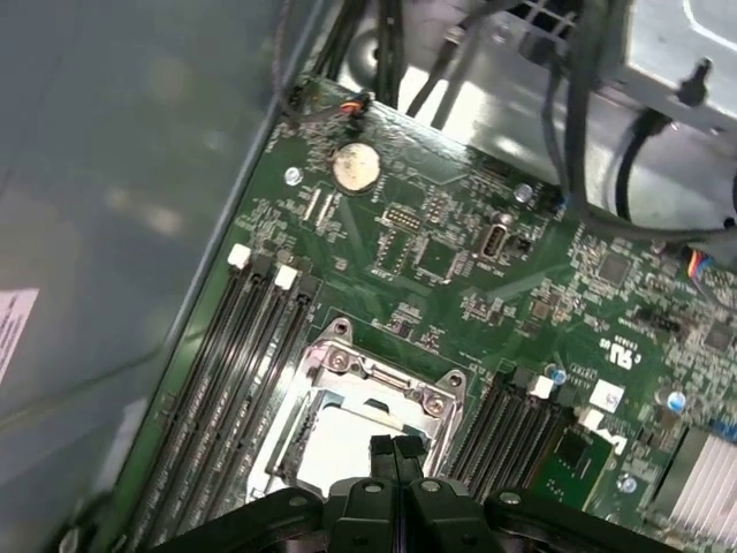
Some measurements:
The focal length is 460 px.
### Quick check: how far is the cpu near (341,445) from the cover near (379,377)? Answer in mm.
33

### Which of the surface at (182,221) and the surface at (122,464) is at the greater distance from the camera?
surface at (122,464)

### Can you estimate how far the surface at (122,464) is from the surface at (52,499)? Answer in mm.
46

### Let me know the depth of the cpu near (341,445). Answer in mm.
196

